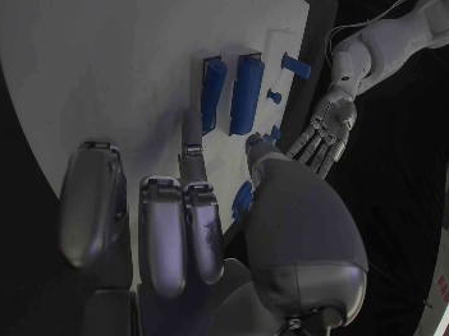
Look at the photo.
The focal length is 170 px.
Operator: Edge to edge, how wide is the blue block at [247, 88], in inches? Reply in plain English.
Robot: Edge to edge, the blue block at [247, 88] spans 1.0 inches.
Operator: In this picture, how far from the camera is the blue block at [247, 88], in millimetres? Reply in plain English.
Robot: The blue block at [247, 88] lies at roughly 151 millimetres from the camera.
